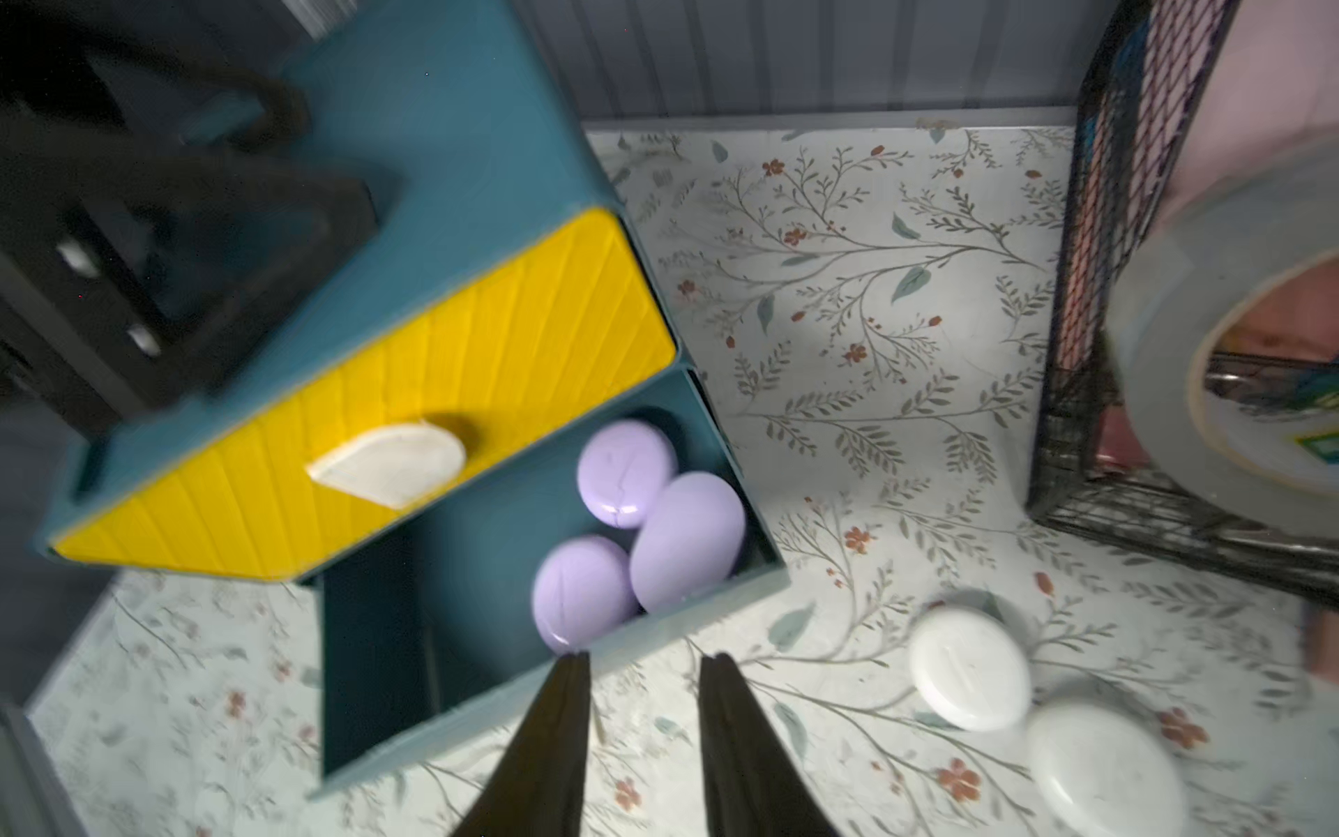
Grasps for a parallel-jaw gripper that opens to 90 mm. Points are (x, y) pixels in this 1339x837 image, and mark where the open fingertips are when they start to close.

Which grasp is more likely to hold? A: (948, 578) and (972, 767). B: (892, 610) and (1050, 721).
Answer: A

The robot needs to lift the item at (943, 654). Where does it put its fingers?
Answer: [[947, 585], [976, 758]]

